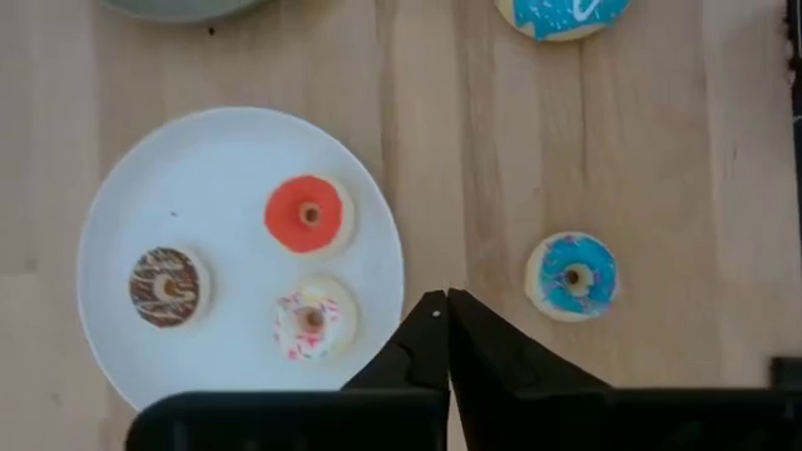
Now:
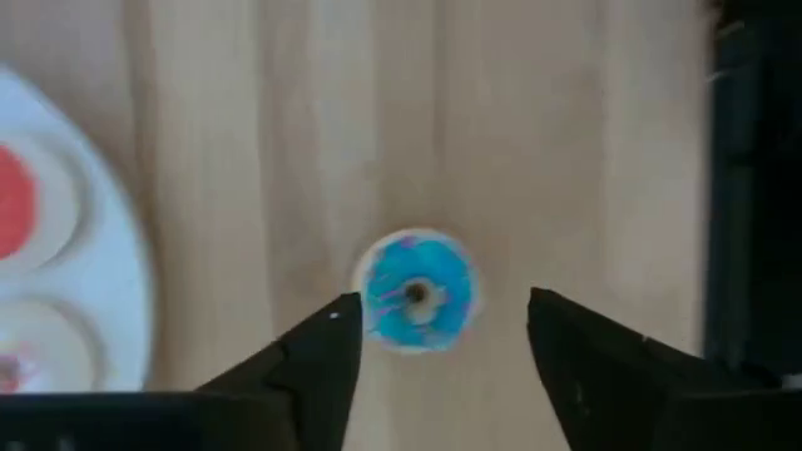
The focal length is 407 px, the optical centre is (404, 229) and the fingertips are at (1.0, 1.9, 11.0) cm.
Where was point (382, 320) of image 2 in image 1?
[552, 291]
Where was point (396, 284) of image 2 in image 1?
[562, 267]
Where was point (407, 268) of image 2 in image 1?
[570, 257]
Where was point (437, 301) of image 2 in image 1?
[590, 281]
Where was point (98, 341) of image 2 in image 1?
[358, 305]
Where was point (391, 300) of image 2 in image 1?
[557, 278]
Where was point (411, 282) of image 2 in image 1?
[571, 267]
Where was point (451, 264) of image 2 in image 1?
[601, 255]
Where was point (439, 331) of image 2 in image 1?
[594, 300]
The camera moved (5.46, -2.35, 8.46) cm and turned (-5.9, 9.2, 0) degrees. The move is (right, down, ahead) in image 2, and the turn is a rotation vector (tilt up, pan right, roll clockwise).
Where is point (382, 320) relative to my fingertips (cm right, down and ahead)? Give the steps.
In image 1: (552, 291)
Lens distortion: small
Corrected for the turn = (552, 291) rotated by (5.9, -9.2, 0) degrees = (480, 247)
Parallax in x = 480 − 382 = 98 px
Pixels from centre = 480 − 404 = 76 px
Depth = (focal length × move right − pixels from centre × move ahead) / parallax = (407 × 5.46 − 76 × 8.46) / 98 = (2222.22 − 642.96) / 98 = 1579.26 / 98 = 16.1 cm
Right of the camera = (x − centre x) × depth / focal length = (382 − 404) × 16.1 / 407 = -0.9 cm
Down from the camera = (y − centre y) × depth / focal length = (320 − 229) × 16.1 / 407 = 3.6 cm
Offset = (right, down, depth) − fingertips = (-0.9, 3.6, 16.1) − (1.0, 1.9, 11.0) = (-1.9, 1.7, 5.1) cm
If I closed now, would that point be between the fingertips? no
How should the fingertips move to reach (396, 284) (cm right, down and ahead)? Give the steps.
In image 1: (562, 267)
Lens distortion: small
Corrected for the turn = (562, 267) rotated by (5.9, -9.2, 0) degrees = (490, 224)
Parallax in x = 490 − 396 = 94 px
Pixels from centre = 490 − 404 = 86 px
Depth = (focal length × move right − pixels from centre × move ahead) / parallax = (407 × 5.46 − 86 × 8.46) / 94 = (2222.22 − 727.56) / 94 = 1494.66 / 94 = 15.9 cm
Right of the camera = (x − centre x) × depth / focal length = (396 − 404) × 15.9 / 407 = -0.3 cm
Down from the camera = (y − centre y) × depth / focal length = (284 − 229) × 15.9 / 407 = 2.1 cm
Offset = (right, down, depth) − fingertips = (-0.3, 2.1, 15.9) − (1.0, 1.9, 11.0) = (-1.3, 0.2, 4.9) cm
If I closed now, would that point be between the fingertips? no
